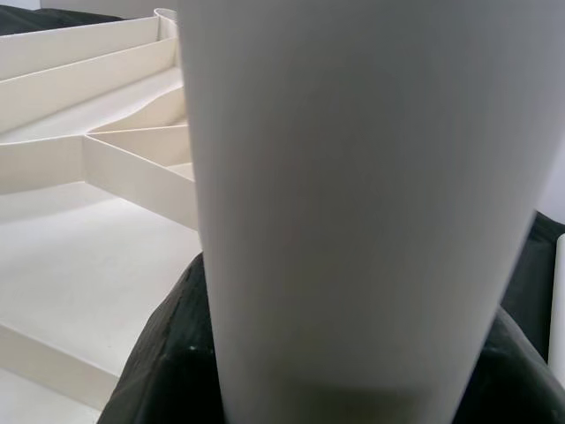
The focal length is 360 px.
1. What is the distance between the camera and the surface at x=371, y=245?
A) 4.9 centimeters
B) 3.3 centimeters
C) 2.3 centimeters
A
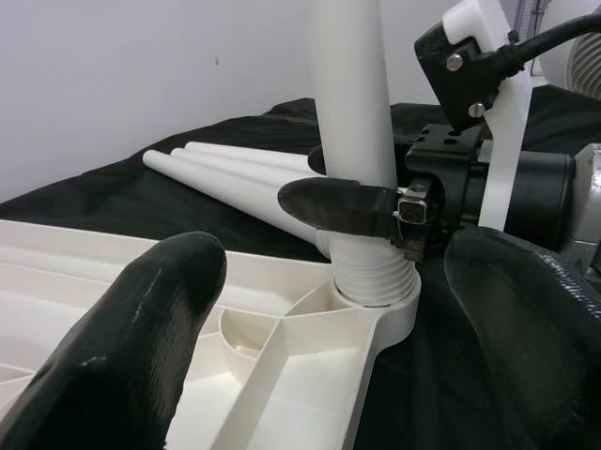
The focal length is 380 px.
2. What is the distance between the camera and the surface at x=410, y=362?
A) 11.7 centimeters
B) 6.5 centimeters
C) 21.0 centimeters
C
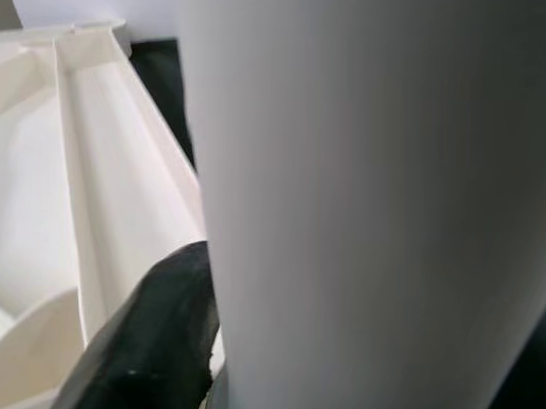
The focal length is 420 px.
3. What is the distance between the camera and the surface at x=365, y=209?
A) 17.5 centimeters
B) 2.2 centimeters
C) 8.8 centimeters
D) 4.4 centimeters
D
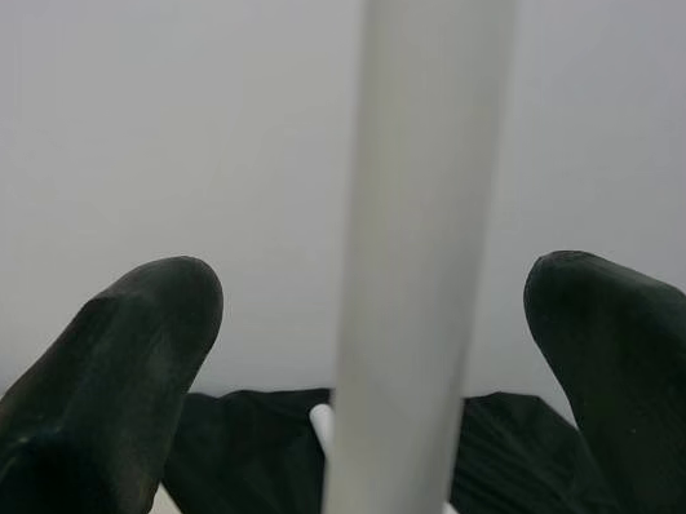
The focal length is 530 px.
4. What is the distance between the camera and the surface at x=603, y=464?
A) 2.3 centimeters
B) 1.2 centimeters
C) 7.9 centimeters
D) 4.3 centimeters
C
